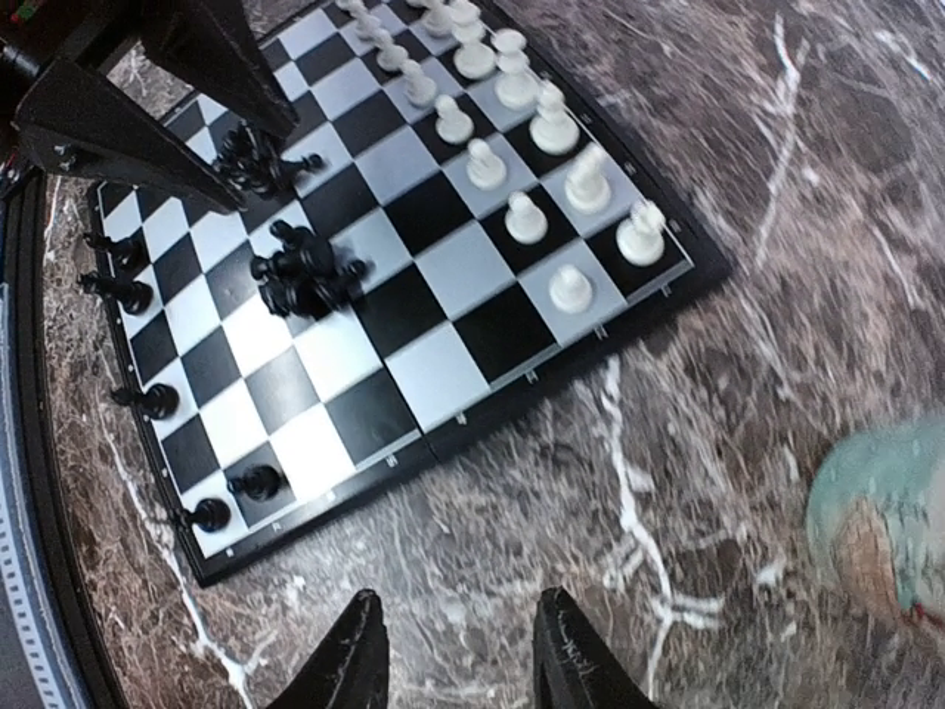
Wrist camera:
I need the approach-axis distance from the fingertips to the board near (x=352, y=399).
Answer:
About 11.7 centimetres
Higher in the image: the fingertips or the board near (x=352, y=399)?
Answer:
The board near (x=352, y=399)
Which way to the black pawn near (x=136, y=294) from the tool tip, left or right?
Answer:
Left
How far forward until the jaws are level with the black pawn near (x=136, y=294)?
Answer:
About 16.5 centimetres
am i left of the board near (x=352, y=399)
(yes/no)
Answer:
No
